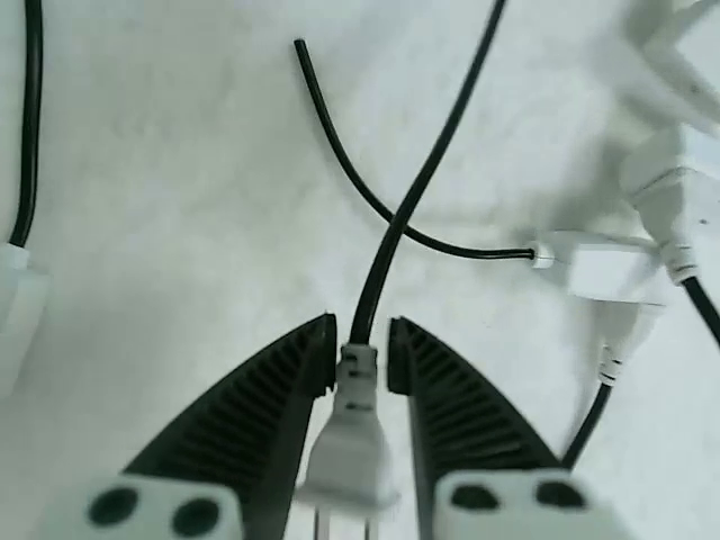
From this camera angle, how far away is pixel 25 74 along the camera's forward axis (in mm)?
177

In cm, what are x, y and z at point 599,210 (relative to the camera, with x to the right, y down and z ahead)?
(9.3, -2.4, 20.7)

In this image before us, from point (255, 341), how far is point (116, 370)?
5.1 centimetres

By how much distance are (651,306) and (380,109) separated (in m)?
0.129

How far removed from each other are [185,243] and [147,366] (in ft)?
0.156

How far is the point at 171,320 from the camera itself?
0.190 metres

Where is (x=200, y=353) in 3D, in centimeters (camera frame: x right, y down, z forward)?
(-6.4, 3.1, 19.1)

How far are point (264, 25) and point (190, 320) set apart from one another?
0.115m

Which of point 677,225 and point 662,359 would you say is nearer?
point 677,225

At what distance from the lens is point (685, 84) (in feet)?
0.648

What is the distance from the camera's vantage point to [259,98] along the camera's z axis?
192 millimetres

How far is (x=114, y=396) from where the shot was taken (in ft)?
0.617

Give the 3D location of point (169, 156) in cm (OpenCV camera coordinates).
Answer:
(-7.5, -4.2, 18.9)

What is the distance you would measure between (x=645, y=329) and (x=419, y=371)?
0.434ft

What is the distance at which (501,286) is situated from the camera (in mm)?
203

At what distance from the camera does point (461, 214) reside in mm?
201

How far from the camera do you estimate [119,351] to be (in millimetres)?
188

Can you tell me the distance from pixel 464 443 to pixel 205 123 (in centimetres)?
15.4

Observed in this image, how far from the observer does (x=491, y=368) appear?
0.666 feet
